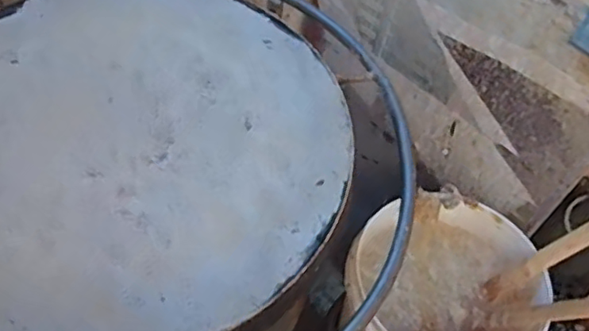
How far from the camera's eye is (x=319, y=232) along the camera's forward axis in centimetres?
71.6

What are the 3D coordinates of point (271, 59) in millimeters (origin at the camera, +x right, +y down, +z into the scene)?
(-37, -160, 883)

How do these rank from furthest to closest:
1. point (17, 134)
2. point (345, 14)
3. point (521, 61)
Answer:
point (345, 14) > point (521, 61) > point (17, 134)

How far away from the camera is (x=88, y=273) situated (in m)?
0.652

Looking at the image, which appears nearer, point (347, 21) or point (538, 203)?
point (538, 203)

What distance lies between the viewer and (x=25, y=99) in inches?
30.83

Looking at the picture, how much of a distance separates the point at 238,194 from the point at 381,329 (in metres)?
0.295

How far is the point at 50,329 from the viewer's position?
24.01 inches

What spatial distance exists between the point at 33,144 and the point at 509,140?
0.749 meters

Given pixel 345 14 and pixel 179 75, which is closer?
pixel 179 75

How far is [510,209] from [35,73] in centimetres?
82.9

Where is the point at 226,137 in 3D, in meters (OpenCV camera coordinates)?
(-0.094, -0.037, 0.785)

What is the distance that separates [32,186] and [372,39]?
70.4cm

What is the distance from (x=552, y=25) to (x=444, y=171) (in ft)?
1.204

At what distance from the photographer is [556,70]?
90.2cm

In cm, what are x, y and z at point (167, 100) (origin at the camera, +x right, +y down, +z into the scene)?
(-18.2, -9.2, 81.1)

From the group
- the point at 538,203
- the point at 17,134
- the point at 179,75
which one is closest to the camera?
the point at 17,134

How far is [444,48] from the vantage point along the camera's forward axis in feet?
3.409

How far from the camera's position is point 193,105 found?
2.657 feet

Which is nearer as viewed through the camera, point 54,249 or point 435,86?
point 54,249

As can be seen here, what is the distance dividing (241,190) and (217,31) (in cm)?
29.2

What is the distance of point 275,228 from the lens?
713 millimetres

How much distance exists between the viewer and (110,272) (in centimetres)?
65.4
